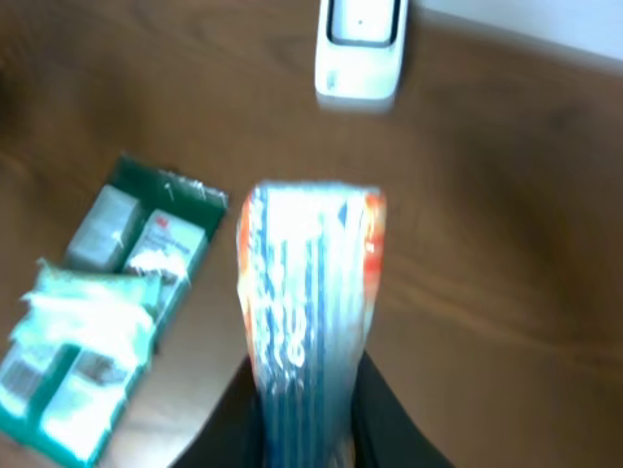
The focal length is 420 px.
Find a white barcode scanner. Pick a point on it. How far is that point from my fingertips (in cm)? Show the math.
Where the fingertips would meet: pixel (296, 386), depth: about 9.5 cm
White barcode scanner: pixel (360, 47), depth: about 42.3 cm
Ahead = object depth - fingertip depth = 42.3 - 9.5 = 32.8 cm
Right of the fingertips: about 6.3 cm
Down from the fingertips: about -22.0 cm
Distance = sqrt(ahead^2 + right^2 + down^2) = sqrt(32.8^2 + 6.3^2 + (-22.0)^2) = 40.0 cm
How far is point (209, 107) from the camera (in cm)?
48.8
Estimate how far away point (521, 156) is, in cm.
45.6
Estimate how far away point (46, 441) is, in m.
0.400
